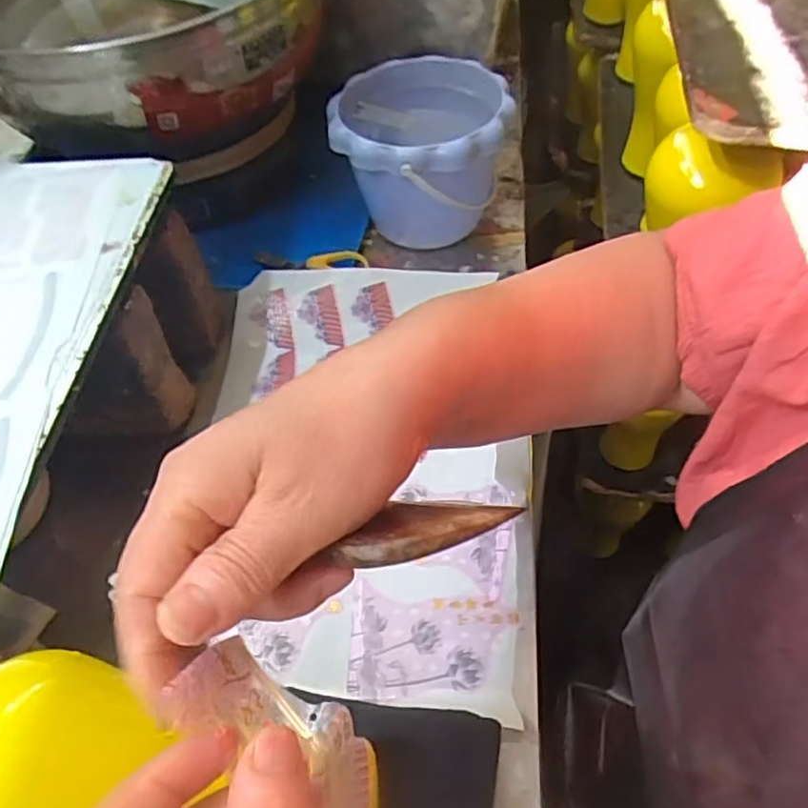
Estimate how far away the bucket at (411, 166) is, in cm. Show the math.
Edges: (421, 56), (421, 251)
Physical size ~ 18.1 cm
Size in the image = 251 - 56 = 195 px
Focal length ~ 660 px
Depth = focal length * physical size / size in the image = 660 * 18.1 / 195 = 61.3 cm
